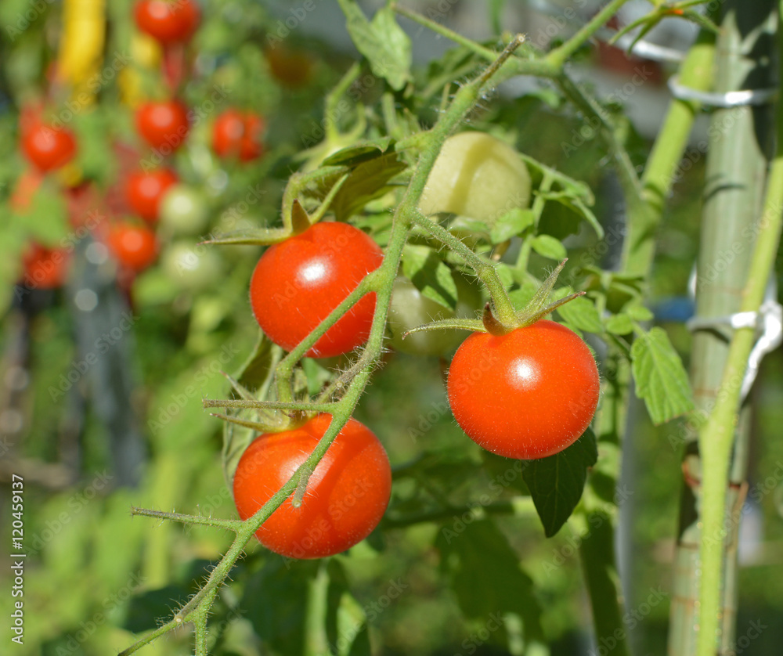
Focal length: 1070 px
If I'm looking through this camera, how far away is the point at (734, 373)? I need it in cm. approx. 23.1 cm
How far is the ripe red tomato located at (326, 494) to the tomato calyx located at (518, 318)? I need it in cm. approx. 4.7 cm
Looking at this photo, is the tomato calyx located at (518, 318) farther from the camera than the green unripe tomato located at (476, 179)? no
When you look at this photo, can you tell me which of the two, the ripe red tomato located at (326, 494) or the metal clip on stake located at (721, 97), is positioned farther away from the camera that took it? the metal clip on stake
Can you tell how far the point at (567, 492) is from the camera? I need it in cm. approx. 19.4 cm
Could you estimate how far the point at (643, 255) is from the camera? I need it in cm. approx. 24.8 cm
